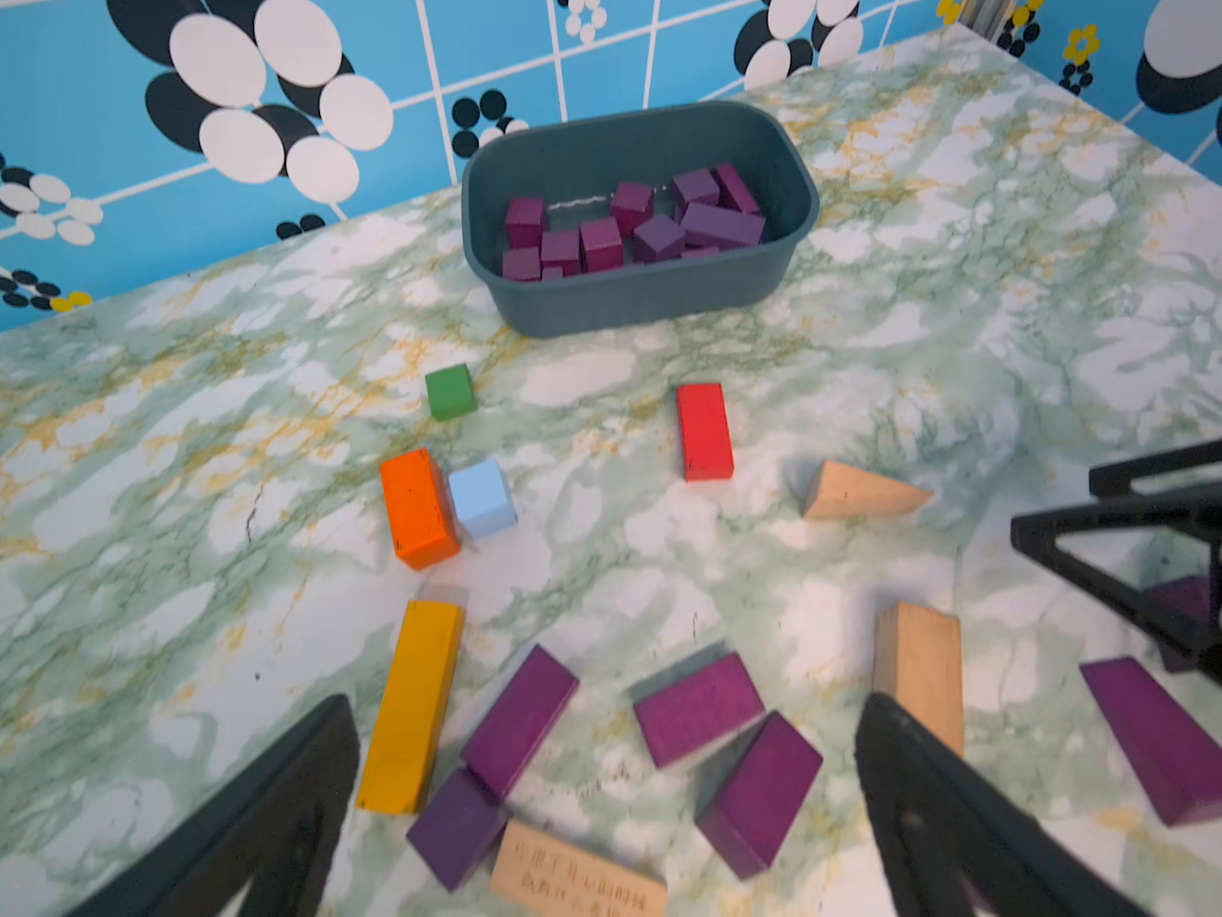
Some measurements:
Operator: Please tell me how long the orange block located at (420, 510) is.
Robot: roughly 64 millimetres
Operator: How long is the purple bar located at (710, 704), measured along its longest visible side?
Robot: roughly 59 millimetres
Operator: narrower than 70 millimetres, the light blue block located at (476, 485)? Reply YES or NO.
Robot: YES
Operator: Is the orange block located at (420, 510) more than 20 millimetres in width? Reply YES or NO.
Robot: YES
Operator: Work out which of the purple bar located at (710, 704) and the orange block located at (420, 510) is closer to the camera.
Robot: the purple bar
